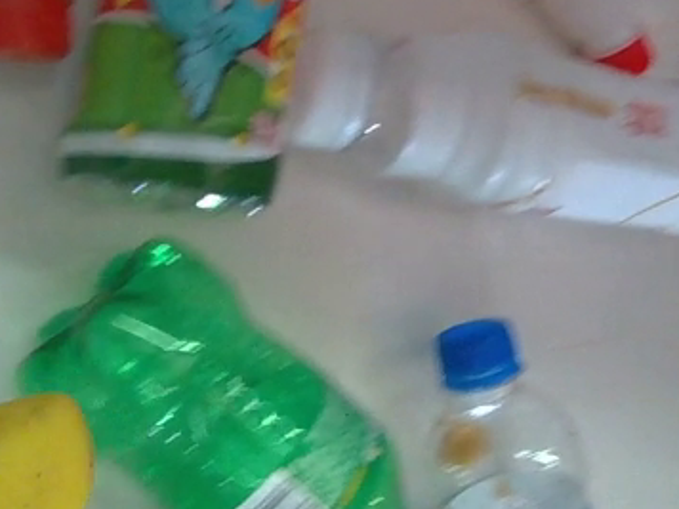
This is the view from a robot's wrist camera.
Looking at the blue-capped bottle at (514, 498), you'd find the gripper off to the left in this shot.
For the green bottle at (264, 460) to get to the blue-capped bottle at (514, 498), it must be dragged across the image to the right.
